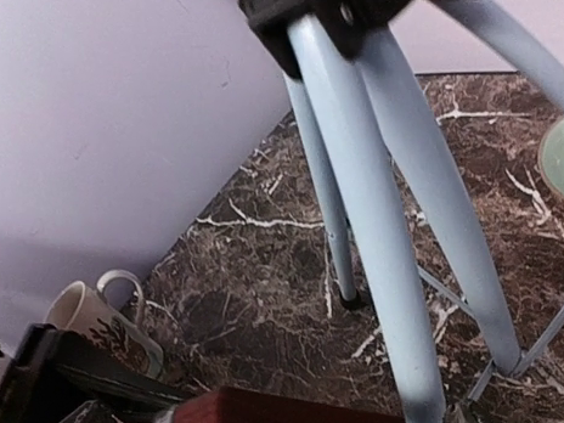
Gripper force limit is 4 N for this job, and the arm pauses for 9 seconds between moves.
- Who's farther from the camera here, the point at (541,195) or the point at (223,240)?
- The point at (223,240) is further away.
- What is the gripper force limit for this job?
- 4 N
- What is the distance between the camera and the point at (520,379)?
- Around 0.246 m.
- The cream mug at pixel (100,316) closer than the point at (264,240)? Answer yes or no.
- Yes.
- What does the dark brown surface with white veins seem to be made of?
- It seems to be made of marble or a marble-look stone.
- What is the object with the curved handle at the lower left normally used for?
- Holding drinks
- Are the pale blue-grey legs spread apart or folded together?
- Spread apart
- From this vantage point, how far off is the point at (537,328)?
- About 0.262 m.
